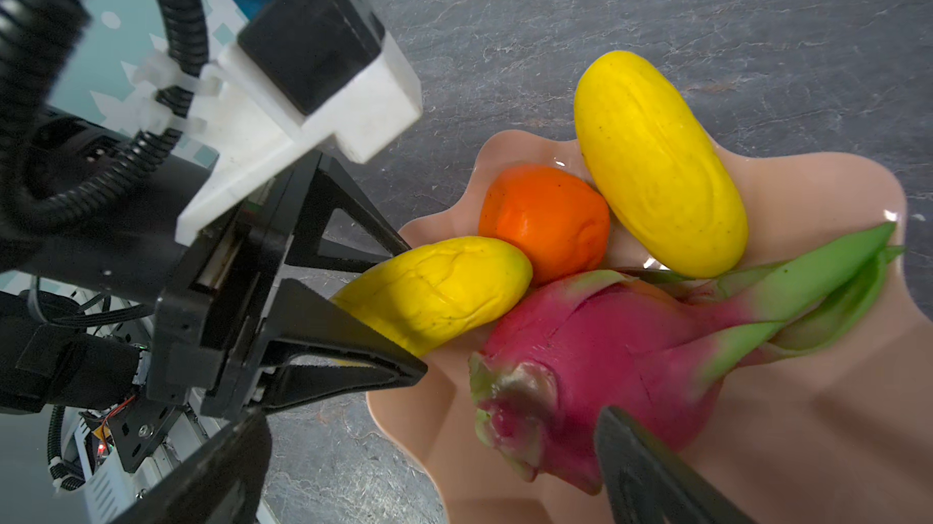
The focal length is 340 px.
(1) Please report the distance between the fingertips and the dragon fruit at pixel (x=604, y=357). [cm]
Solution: 8.1
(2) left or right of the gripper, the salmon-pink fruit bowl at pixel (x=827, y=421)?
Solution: right
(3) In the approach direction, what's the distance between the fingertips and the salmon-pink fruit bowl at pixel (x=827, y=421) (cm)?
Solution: 3.4
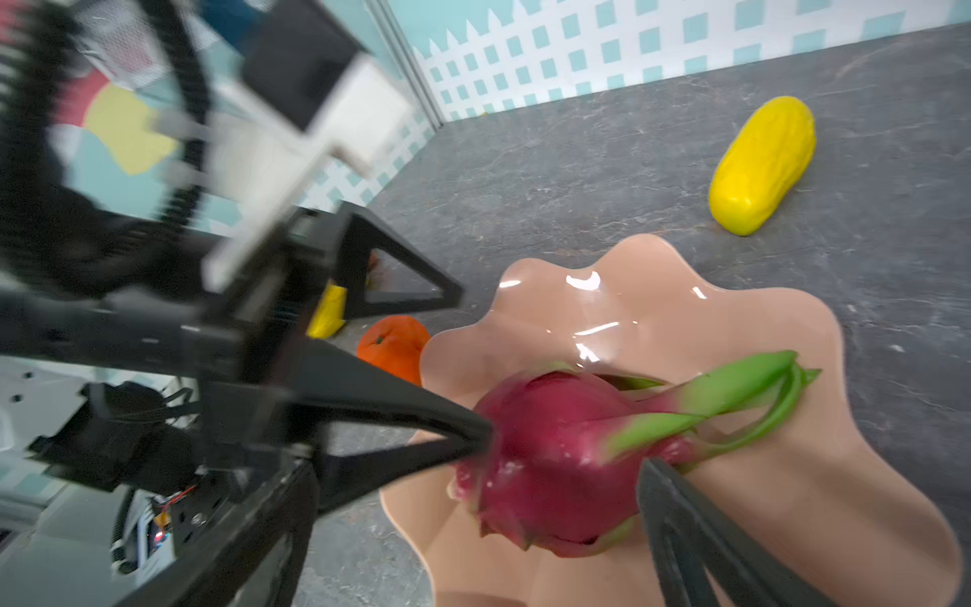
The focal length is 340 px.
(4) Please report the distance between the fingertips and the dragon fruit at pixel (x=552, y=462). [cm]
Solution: 7.7
